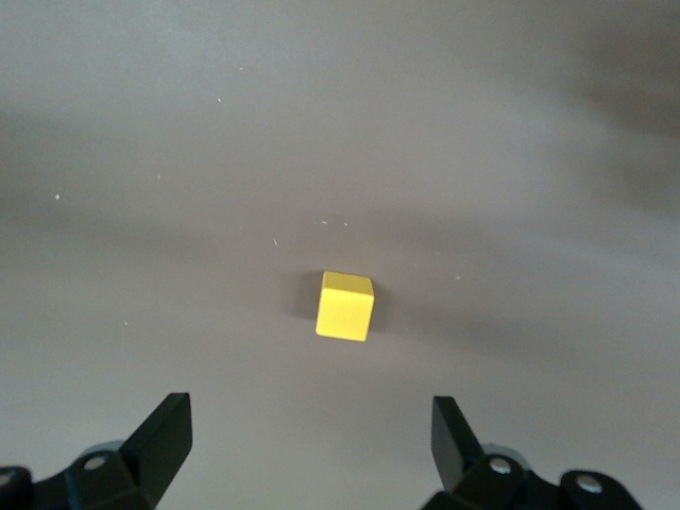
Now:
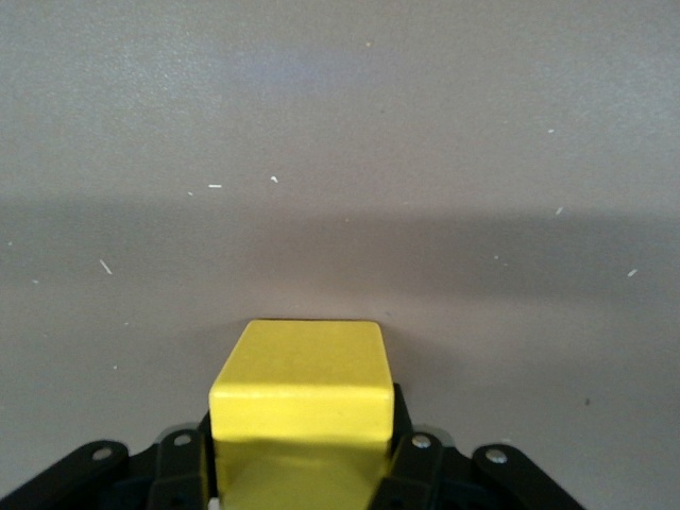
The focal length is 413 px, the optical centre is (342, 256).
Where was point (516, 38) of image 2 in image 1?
[433, 195]
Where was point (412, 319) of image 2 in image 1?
[382, 279]
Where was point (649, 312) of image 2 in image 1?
[462, 290]
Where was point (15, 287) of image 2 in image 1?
[236, 242]
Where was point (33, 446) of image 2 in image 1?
[223, 305]
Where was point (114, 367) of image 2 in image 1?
[266, 278]
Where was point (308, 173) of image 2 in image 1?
[357, 223]
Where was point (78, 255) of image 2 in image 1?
[265, 235]
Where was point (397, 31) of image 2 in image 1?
[397, 185]
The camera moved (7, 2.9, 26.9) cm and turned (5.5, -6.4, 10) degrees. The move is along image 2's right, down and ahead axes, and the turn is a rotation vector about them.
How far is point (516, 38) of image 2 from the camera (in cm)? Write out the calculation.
Same point in image 1: (433, 195)
Lens distortion: small
Corrected for the turn = (433, 195) rotated by (-5.5, 6.4, -10) degrees = (472, 215)
Parallax in y = 215 - 38 = 177 px
Pixels from centre = 215 - 256 = -41 px
Depth = (focal length * move down - pixels from centre * move ahead) / parallax = (413 * 2.9 - (-41) * 26.9) / 177 = (1197.7 - (-1102.9)) / 177 = 2300.6 / 177 = 13.0 cm
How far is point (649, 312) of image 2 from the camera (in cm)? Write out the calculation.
Same point in image 1: (462, 290)
Lens distortion: small
Corrected for the turn = (462, 290) rotated by (-5.5, 6.4, -10) degrees = (523, 306)
Parallax in x = 523 - 649 = -126 px
Pixels from centre = 523 - 342 = 181 px
Depth = (focal length * move right - pixels from centre * move ahead) / parallax = (413 * 7 - 181 * 26.9) / (-126) = (2891 - 4868.9) / (-126) = -1977.9 / (-126) = 15.7 cm
